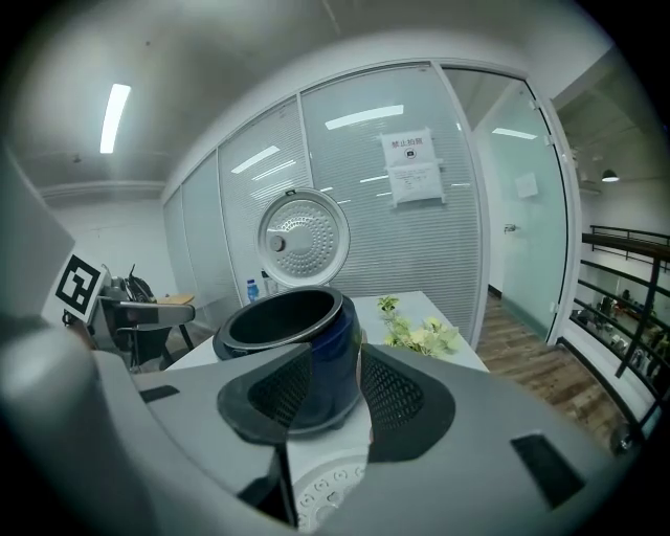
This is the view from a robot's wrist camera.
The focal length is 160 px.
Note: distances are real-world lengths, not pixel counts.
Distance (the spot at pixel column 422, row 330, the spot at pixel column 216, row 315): 2456 mm
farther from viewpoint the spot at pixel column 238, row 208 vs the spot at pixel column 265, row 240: the spot at pixel column 238, row 208
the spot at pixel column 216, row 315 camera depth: 1871 mm
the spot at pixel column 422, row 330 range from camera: 358 mm
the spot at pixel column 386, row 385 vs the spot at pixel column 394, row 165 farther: the spot at pixel column 394, row 165
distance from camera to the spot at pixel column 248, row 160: 1168 mm
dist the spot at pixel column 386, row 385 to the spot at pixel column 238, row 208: 1669 mm
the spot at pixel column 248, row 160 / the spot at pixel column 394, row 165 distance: 1237 mm
